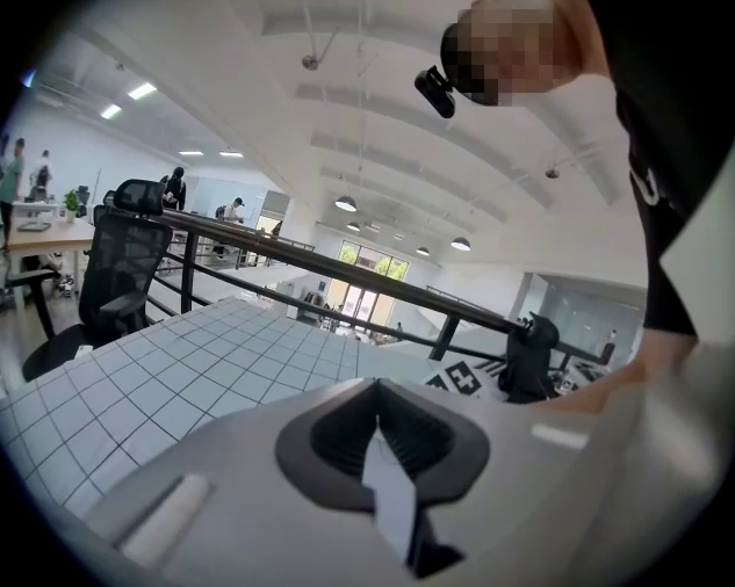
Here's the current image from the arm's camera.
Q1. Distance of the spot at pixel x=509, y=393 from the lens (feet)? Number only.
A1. 1.7

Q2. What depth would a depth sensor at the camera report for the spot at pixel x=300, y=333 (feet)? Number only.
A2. 1.9

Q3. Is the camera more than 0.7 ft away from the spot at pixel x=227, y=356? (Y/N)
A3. Y

